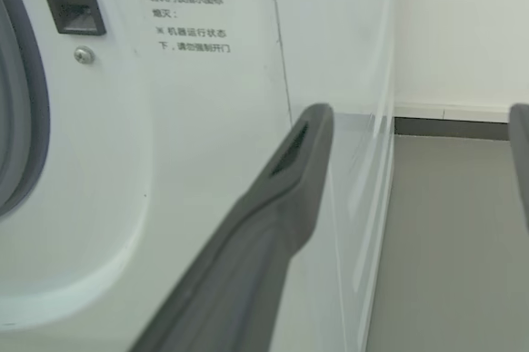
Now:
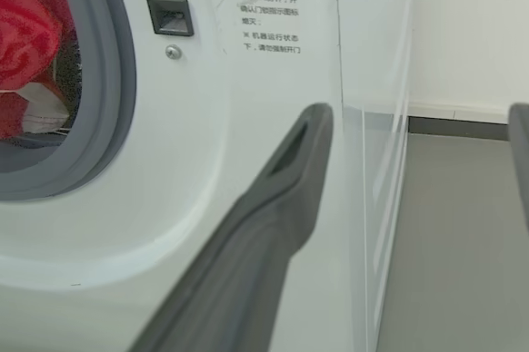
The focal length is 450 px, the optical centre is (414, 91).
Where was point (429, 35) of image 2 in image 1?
[414, 31]
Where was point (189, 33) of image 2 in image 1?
[100, 31]
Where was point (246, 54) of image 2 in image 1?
[163, 56]
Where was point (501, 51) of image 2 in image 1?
[490, 46]
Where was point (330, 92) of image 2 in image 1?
[272, 96]
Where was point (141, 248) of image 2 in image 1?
[78, 282]
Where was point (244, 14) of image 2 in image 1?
[154, 5]
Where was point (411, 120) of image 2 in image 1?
[397, 121]
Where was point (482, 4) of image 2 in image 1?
out of view
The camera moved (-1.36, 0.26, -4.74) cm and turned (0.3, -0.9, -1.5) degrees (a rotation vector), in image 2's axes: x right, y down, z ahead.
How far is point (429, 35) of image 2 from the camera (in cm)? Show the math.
Same point in image 1: (414, 31)
Lens distortion: small
Without the rotation = (414, 31) rotated by (-0.3, 0.9, 1.5) degrees = (423, 34)
Disparity in x = 423 − 429 = -6 px, too small to triangulate
Depth by eye ≈ 89.4 cm
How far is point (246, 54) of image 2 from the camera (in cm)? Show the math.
Same point in image 1: (163, 56)
Lens distortion: small
Without the rotation = (163, 56) rotated by (-0.3, 0.9, 1.5) degrees = (173, 52)
Disparity in x = 173 − 246 = -73 px
Pixels from centre = 173 − 414 = -241 px
Depth = (focal length × move right − pixels from centre × move ahead) ÷ disparity = (450 × (-1.36) − (-241) × (-4.74)) ÷ (-73) = (-612 − 1142.34) ÷ (-73) = -1754.34 ÷ (-73) = 24.0 cm
